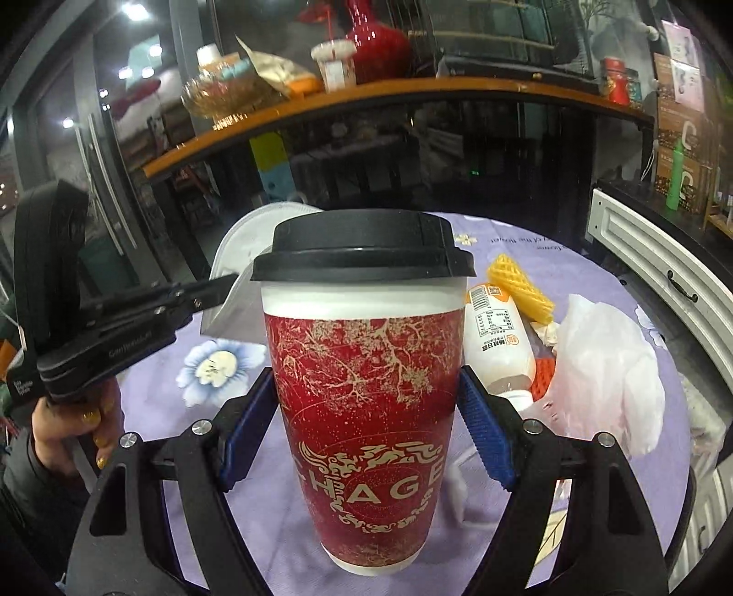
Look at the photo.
Depth order question: does the red lidded paper cup near 367,413 come after pixel 590,306 going away from the camera?
=> Nope.
Given pixel 145,280 and pixel 322,475, return the one farther from the camera. Use a full sentence.
=> Given pixel 145,280 and pixel 322,475, the farther one from the lens is pixel 145,280.
Length of the straight line joining pixel 236,170 and the red lidded paper cup near 367,413 (metres)? Use a full sentence.
=> The distance from pixel 236,170 to the red lidded paper cup near 367,413 is 1.025 m.
How far away does pixel 220,263 sit from the point where this was shot (metres)? Use a full sentence.
=> The camera is separated from pixel 220,263 by 0.164 m.
